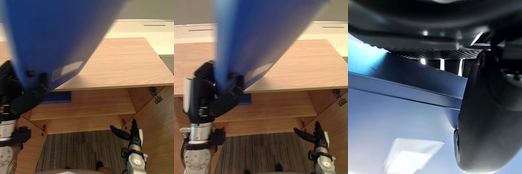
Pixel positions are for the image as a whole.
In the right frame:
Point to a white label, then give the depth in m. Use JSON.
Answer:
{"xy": [412, 156], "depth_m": 0.138}

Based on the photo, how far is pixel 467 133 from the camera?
6.4 centimetres

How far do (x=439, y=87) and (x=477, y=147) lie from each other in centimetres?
4.1

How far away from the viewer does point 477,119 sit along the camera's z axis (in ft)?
0.185

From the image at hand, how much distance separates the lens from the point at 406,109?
0.086m

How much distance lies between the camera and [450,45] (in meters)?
0.056

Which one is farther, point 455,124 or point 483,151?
point 455,124

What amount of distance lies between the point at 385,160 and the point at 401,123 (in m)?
0.083

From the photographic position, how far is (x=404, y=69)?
0.083 meters

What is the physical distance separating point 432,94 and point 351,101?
0.178 ft

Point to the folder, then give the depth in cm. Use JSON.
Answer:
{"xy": [365, 112], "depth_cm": 9.0}

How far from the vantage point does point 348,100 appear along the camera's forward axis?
8.3 cm

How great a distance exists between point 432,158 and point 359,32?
138mm

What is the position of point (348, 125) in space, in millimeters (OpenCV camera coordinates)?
(-69, 31, 100)

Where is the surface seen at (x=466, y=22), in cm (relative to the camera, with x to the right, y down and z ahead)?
(1.2, -2.4, 4.7)

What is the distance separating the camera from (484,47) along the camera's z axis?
0.067 metres

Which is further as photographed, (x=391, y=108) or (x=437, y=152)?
(x=437, y=152)

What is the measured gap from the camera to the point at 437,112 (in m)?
0.086

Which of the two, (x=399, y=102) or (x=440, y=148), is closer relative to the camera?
(x=399, y=102)
